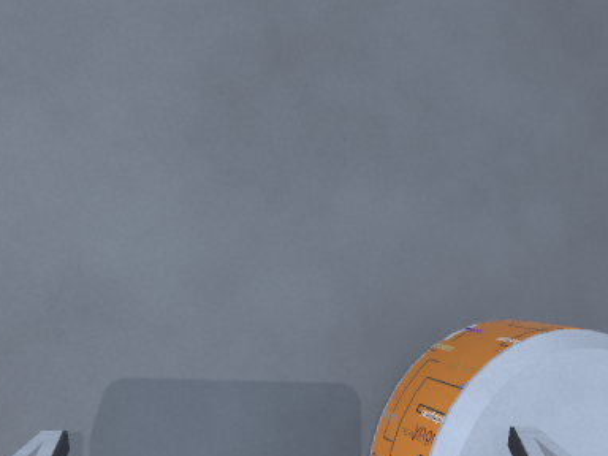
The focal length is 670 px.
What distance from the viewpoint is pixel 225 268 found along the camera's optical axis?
0.17 m

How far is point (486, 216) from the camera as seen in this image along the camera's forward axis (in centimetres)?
19.7

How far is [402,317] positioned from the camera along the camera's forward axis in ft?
0.61

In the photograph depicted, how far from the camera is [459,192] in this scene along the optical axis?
7.66 inches

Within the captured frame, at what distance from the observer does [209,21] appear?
0.561 ft

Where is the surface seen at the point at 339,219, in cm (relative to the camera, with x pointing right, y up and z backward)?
(1.0, 0.2, -18.1)

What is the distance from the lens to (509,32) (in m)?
0.20

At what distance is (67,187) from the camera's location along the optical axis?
157 mm

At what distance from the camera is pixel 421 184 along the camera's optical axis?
0.19 meters

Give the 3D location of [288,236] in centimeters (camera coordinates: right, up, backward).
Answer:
(-0.4, -0.2, -17.6)

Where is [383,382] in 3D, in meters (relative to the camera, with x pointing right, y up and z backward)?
(0.022, -0.042, -0.183)

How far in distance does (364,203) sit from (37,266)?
0.09 meters

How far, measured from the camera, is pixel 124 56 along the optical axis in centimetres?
16.3
